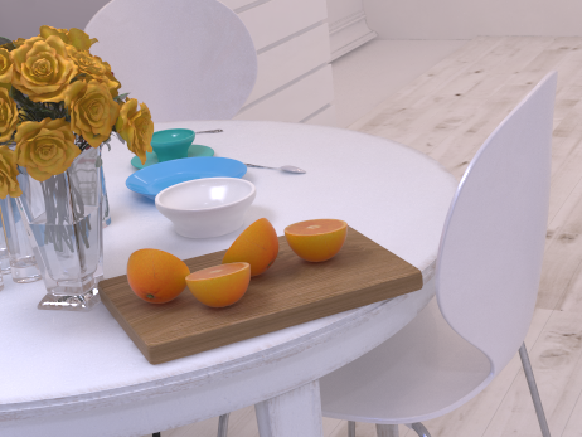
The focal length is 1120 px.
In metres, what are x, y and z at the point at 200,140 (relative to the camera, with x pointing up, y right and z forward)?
(0.15, -0.17, 2.09)

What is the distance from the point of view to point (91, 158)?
1379 millimetres

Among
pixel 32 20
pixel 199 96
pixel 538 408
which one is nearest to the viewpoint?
pixel 538 408

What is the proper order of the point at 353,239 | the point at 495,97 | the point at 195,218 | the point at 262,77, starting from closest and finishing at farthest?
the point at 353,239 → the point at 195,218 → the point at 262,77 → the point at 495,97

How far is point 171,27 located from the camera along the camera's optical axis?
2598 mm

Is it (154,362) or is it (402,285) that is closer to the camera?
(154,362)

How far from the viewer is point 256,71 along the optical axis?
2.65m

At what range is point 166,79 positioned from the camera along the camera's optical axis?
262 cm

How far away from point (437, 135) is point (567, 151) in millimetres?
542

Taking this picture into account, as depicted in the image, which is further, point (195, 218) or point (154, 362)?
point (195, 218)

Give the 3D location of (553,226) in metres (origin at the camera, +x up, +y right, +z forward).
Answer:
(-0.02, 0.77, 3.23)

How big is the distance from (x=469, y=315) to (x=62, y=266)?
51 centimetres

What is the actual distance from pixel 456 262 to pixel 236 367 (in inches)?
12.2

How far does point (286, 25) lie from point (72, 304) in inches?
100

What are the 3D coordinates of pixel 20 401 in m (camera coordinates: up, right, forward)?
(-0.19, -0.28, 1.19)

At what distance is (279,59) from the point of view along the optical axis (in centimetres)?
379

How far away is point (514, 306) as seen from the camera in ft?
4.87

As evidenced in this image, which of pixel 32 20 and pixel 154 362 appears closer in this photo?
pixel 154 362

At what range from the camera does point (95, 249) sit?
142cm

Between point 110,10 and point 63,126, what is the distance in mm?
1293

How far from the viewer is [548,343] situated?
254cm

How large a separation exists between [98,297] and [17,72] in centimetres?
31

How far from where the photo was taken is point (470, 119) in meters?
4.40
